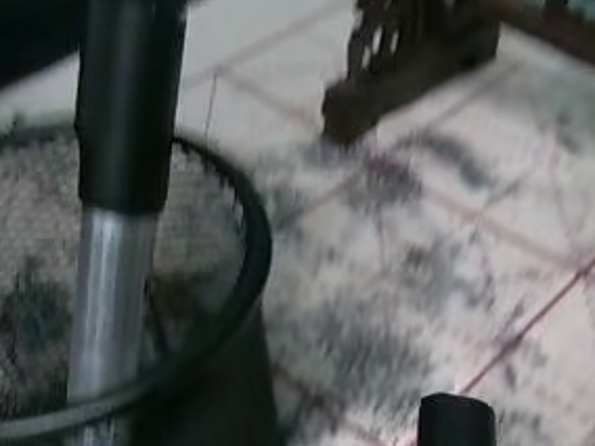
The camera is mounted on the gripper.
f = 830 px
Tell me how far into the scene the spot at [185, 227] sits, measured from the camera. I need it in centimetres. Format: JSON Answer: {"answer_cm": 21.0}
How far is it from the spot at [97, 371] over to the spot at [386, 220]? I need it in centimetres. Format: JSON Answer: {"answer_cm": 14.6}
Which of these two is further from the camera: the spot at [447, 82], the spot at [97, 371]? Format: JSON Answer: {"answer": "spot at [447, 82]"}
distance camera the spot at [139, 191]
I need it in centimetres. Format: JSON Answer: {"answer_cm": 18.8}
